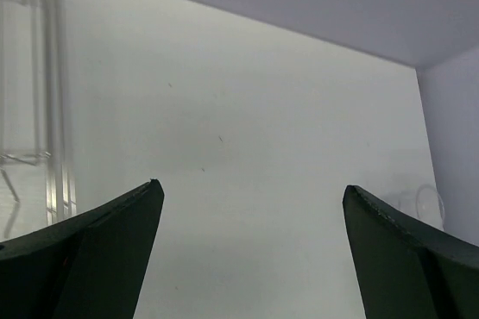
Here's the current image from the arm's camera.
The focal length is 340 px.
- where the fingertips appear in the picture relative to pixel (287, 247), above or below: above
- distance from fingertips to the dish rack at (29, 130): 13.6 inches
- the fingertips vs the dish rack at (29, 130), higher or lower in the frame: lower
